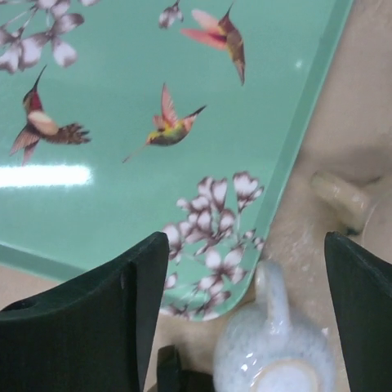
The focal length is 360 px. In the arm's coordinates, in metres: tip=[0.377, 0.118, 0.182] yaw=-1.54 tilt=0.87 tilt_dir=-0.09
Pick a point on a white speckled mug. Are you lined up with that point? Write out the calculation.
White speckled mug: pixel (273, 351)
Going straight down, the gripper lands at: (220, 213)
Gap right in the image ~ 0.032 m
Gap up in the image ~ -0.094 m
Image right, in the arm's axes = (cos(yaw), sin(yaw)) = (cos(-1.54), sin(-1.54)) = (0.031, -1.000)
Image up, in the arm's axes = (-sin(yaw), cos(yaw)) = (1.000, 0.031)
Move = gap right * image right + gap up * image up = 0.032 * (0.031, -1.000) + (-0.094) * (1.000, 0.031) = (-0.093, -0.035) m
Target = tip + move = (0.377, 0.118) + (-0.093, -0.035) = (0.284, 0.083) m
Length of the move = sqrt((-0.093)**2 + (-0.035)**2) = 0.099 m
Lined up (within 0.02 m)? 0.099 >= 0.02, so no
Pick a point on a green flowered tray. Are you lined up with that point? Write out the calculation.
Green flowered tray: pixel (101, 123)
Going straight down, the gripper lands at: (220, 213)
Gap right in the image ~ -0.100 m
Gap up in the image ~ 0.075 m
Image right, in the arm's axes = (cos(yaw), sin(yaw)) = (cos(-1.54), sin(-1.54)) = (0.031, -1.000)
Image up, in the arm's axes = (-sin(yaw), cos(yaw)) = (1.000, 0.031)
Move = gap right * image right + gap up * image up = -0.100 * (0.031, -1.000) + 0.075 * (1.000, 0.031) = (0.072, 0.102) m
Target = tip + move = (0.377, 0.118) + (0.072, 0.102) = (0.449, 0.220) m
Length of the move = sqrt(0.072**2 + 0.102**2) = 0.125 m
Lined up (within 0.02 m)? 0.125 >= 0.02, so no
